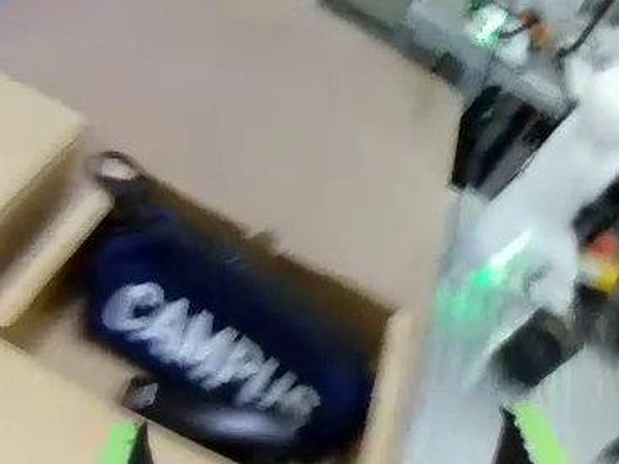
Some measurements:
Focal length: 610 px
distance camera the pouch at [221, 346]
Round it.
about 16 in

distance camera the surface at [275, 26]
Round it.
about 35 in

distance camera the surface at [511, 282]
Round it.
about 37 in

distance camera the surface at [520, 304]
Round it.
about 36 in

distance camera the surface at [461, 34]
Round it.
about 71 in

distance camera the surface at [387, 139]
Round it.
about 31 in

